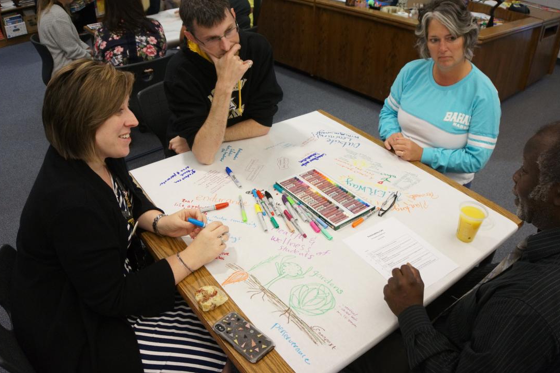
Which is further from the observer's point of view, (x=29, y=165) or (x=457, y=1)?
(x=29, y=165)

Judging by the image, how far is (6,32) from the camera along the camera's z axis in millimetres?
5234

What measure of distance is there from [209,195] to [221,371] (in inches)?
23.1

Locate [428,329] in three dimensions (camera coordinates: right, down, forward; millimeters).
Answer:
(367, 356, 1023)

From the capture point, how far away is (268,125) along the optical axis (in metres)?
1.85

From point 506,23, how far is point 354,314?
3556 millimetres

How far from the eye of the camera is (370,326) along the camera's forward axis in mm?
1026

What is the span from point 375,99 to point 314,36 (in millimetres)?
953

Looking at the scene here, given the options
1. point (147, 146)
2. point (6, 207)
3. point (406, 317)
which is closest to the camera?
point (406, 317)

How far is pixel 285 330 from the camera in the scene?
100 cm

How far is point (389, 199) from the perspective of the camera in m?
1.44

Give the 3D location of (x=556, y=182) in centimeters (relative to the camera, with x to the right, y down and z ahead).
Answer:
(63, -1, 95)

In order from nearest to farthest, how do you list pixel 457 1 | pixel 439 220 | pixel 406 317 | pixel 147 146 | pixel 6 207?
pixel 406 317
pixel 439 220
pixel 457 1
pixel 6 207
pixel 147 146

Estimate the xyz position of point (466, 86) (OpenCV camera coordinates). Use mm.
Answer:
(764, -411, 1700)

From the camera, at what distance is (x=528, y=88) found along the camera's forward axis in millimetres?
4277

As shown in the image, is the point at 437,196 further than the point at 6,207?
No

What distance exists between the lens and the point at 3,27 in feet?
17.1

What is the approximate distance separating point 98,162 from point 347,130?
1.08 metres

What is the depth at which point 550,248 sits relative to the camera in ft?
3.11

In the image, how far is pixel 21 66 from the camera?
15.6ft

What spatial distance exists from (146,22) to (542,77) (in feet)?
13.3

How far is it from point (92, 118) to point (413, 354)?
103 cm

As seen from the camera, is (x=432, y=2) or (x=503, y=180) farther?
(x=503, y=180)
